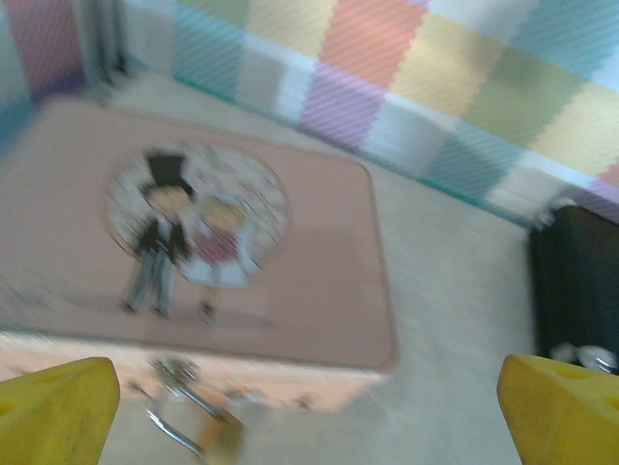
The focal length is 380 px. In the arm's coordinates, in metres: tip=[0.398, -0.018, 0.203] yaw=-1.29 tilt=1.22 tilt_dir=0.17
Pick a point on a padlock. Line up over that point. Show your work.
Padlock: pixel (215, 434)
Going straight down, the gripper lands at: (240, 464)
Error right in the image ≈ -0.008 m
Error up in the image ≈ 0.027 m
Image right, in the arm's axes = (cos(yaw), sin(yaw)) = (cos(-1.29), sin(-1.29)) = (0.277, -0.961)
Image up, in the arm's axes = (-sin(yaw), cos(yaw)) = (0.961, 0.277)
Move = error right · image right + error up · image up = -0.008 · (0.277, -0.961) + 0.027 · (0.961, 0.277) = (0.024, 0.015) m
Goal = tip + move = (0.398, -0.018) + (0.024, 0.015) = (0.422, -0.003) m
Distance to move = √(0.024² + 0.015²) = 0.028 m
Lined up before moving (within 0.02 m)? 0.028 ≥ 0.02, so no
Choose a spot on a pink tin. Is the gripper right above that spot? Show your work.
Pink tin: pixel (319, 281)
Going straight down, the gripper lands at: (240, 464)
Error right in the image ≈ 0.036 m
Error up in the image ≈ 0.099 m
Image right, in the arm's axes = (cos(yaw), sin(yaw)) = (cos(-1.29), sin(-1.29)) = (0.277, -0.961)
Image up, in the arm's axes = (-sin(yaw), cos(yaw)) = (0.961, 0.277)
Move = error right · image right + error up · image up = 0.036 · (0.277, -0.961) + 0.099 · (0.961, 0.277) = (0.105, -0.007) m
Goal = tip + move = (0.398, -0.018) + (0.105, -0.007) = (0.503, -0.025) m
Distance to move = √(0.105² + (-0.007)²) = 0.105 m
Lined up (within 0.02 m)? 0.105 ≥ 0.02, so no
